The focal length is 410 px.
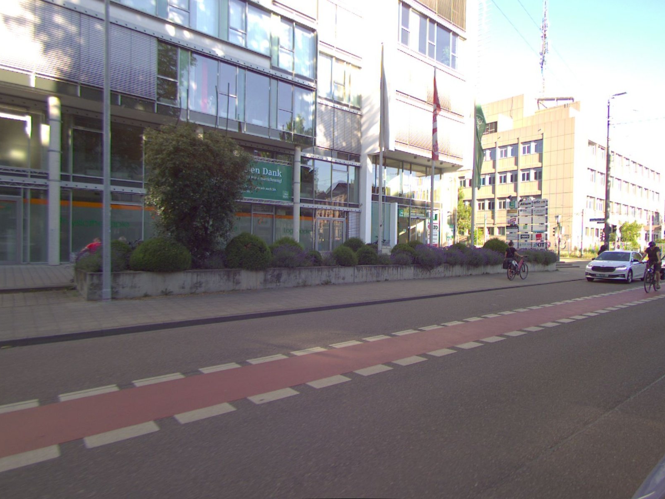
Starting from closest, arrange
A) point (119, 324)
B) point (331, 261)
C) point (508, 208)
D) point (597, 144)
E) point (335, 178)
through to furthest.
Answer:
1. point (119, 324)
2. point (331, 261)
3. point (508, 208)
4. point (335, 178)
5. point (597, 144)

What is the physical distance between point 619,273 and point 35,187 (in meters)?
23.9

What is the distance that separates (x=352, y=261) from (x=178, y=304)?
648 centimetres

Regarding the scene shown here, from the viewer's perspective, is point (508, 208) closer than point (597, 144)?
Yes

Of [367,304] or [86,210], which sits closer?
[367,304]

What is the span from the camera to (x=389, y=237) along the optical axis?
2944 centimetres

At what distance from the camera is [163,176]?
10949 mm

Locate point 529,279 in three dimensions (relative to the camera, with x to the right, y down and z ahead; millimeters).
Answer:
(8704, 1266, 17858)

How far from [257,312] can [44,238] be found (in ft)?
43.0

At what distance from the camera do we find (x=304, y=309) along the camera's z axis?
982cm

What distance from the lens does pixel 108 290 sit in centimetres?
976

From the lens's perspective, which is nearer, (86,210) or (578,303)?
(578,303)

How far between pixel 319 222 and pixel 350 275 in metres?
11.7

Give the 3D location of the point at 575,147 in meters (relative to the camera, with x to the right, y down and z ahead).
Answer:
(39.24, -15.77, 64.64)

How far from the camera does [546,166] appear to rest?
6809 cm

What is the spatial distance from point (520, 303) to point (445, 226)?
86.8 ft

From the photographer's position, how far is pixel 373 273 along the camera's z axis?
15.2 m

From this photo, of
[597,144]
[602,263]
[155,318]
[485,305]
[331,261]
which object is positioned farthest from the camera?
[597,144]

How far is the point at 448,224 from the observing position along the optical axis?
3723 cm

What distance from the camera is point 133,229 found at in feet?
63.2

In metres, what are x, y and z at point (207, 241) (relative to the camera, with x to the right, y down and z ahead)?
(-3.78, -0.23, 12.71)

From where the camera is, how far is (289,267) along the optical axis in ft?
42.7

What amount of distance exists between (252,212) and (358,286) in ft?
36.6
